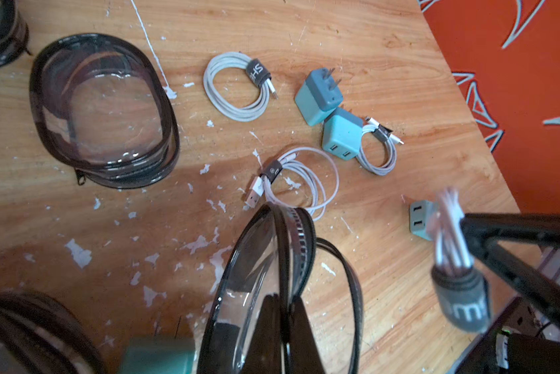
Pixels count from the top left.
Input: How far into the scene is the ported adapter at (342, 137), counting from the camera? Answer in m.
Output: 0.252 meters
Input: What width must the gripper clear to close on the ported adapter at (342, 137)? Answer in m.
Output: 0.047 meters
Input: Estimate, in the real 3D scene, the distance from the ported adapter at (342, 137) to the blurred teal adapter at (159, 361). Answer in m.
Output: 0.234 meters
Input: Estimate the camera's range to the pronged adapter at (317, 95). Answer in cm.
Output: 23.8 centimeters
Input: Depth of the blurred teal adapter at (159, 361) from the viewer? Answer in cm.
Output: 13.5 centimeters
